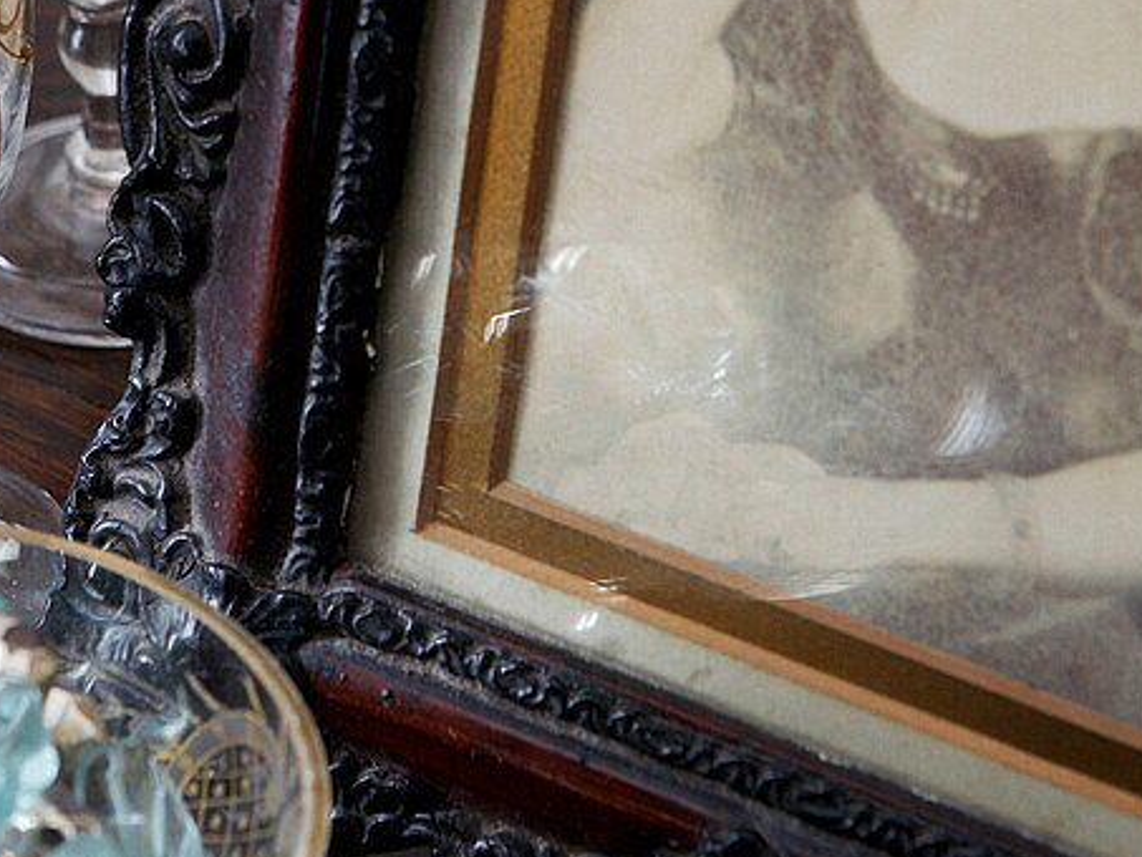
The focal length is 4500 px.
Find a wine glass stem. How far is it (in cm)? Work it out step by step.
Position in the image: (94, 89)
Edges: (92, 6), (97, 187)
Span in pixels = √((97 − 92)² + (187 − 6)²) = 181 px
Actual span ≈ 2.6 cm
Depth = focal length × actual span / span in pixels = 4500 × 2.6 / 181 = 64.6 cm
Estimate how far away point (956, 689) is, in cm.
49.5
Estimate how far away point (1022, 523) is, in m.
0.486
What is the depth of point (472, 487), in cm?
52.0
